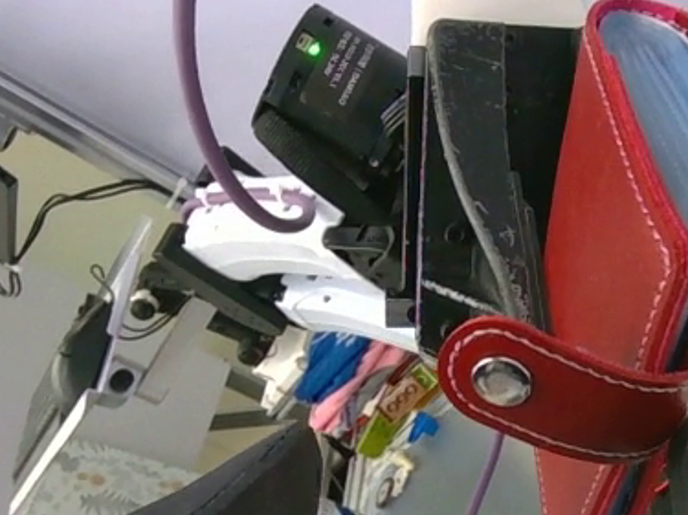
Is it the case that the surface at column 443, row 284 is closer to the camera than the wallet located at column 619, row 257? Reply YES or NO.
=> NO.
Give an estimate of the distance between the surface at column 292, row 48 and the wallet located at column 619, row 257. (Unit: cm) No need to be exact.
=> About 21 cm.
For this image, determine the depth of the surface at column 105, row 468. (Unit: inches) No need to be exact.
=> About 92 in.
